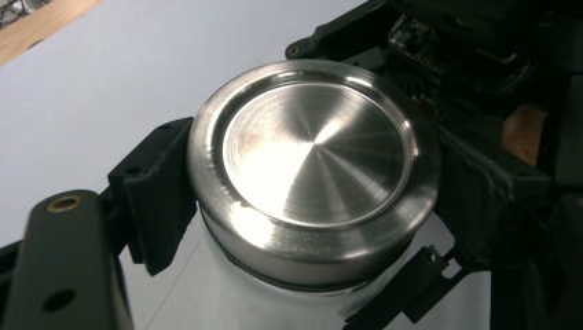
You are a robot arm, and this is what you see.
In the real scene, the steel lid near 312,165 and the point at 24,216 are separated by 10.2 inches, point to point.
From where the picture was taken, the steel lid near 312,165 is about 3.3 inches away.
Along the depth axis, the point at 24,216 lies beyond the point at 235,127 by 5.3 inches.
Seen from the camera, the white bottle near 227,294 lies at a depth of 7.9 inches.
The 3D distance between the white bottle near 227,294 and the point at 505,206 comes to 7.0 inches.
